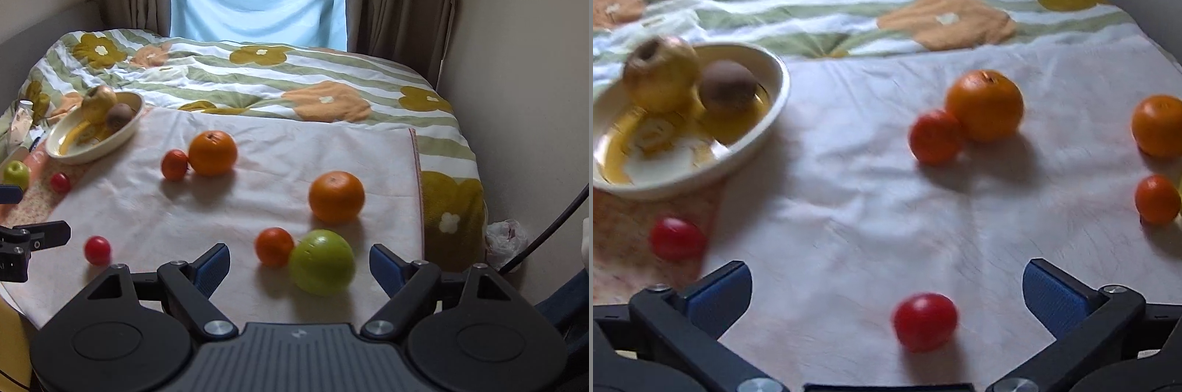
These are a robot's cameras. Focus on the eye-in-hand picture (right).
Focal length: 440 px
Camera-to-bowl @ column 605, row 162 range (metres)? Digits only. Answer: 0.310
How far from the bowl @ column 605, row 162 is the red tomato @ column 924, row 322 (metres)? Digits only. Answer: 0.288
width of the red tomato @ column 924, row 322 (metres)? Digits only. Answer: 0.034
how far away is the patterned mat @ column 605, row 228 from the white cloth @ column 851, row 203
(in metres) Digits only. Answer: 0.187
